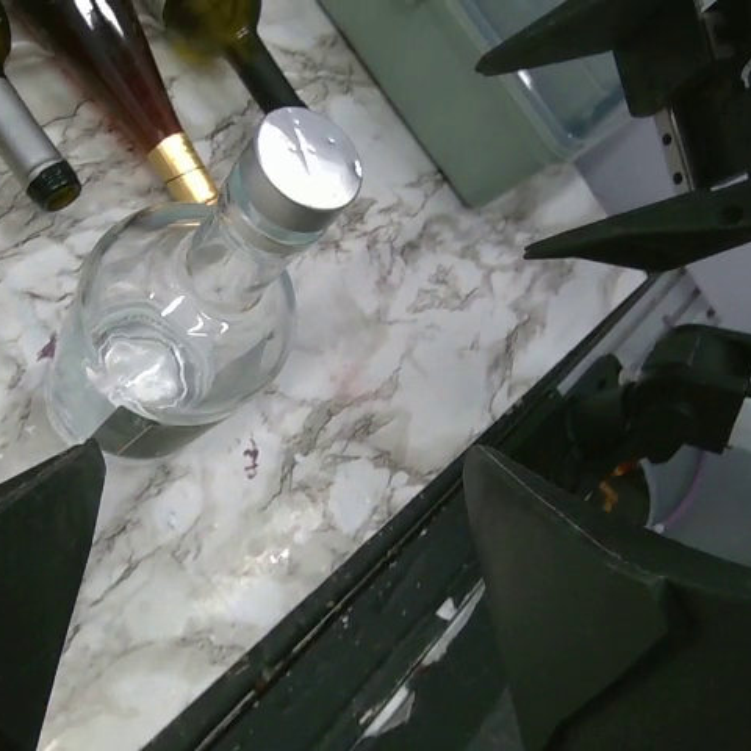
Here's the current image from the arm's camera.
After mirroring the image top-to-bottom, which would appear higher, the brown bottle at (97, 38) or the gold cap at (174, 160)?
=> the gold cap
If the photo were rotated 90 degrees clockwise, which would be further left: the brown bottle at (97, 38) or the gold cap at (174, 160)?
=> the gold cap
From the camera's view, which way should the gripper move to get away from the gold cap at (174, 160): right or left?
=> right
If you push the gold cap at (174, 160) toward the centre of the photo, on which side of it are you, left or right?
=> left
If this photo were printed as a transparency, would the brown bottle at (97, 38) appear on the right or left when viewed face-down?
=> right
